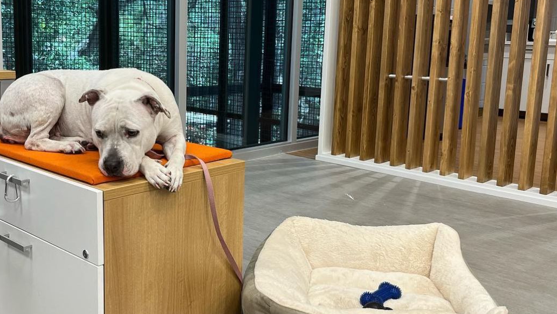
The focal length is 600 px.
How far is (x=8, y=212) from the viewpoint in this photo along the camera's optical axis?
6.15ft

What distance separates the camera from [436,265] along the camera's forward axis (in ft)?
7.33

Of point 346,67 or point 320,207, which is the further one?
point 346,67

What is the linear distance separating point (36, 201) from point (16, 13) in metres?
2.03

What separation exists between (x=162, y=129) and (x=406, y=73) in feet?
10.0

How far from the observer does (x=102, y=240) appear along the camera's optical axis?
1580 millimetres

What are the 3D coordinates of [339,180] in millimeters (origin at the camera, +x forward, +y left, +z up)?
(4338, -426, -162)

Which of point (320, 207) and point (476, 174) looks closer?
point (320, 207)

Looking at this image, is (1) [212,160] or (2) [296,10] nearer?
(1) [212,160]

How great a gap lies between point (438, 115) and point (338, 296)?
8.70 feet

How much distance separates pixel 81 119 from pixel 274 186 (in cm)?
219

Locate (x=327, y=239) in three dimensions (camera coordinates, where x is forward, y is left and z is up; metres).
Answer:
(2.37, -0.19, -0.32)

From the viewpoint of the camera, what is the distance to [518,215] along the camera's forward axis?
3.62 metres

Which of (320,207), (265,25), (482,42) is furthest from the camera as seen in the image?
(265,25)

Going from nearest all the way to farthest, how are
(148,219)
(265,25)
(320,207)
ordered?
(148,219) → (320,207) → (265,25)

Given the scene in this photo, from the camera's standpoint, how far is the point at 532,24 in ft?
25.2

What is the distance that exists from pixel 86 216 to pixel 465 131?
325cm

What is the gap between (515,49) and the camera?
4.01 metres

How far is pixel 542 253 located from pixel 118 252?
2134 mm

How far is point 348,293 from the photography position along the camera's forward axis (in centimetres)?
211

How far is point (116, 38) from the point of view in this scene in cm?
401

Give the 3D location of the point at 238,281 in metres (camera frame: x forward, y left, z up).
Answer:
(2.08, 0.14, -0.42)

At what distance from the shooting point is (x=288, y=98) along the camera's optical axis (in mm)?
5527
